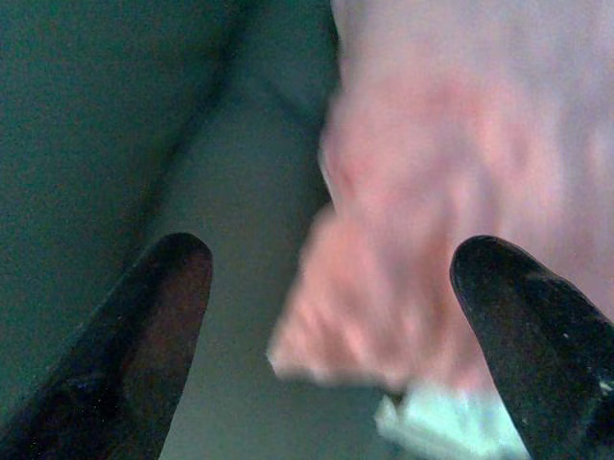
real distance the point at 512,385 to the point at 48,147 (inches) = 8
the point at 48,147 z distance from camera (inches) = 7
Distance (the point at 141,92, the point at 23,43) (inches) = 2
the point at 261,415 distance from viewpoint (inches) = 7
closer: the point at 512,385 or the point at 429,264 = point at 512,385
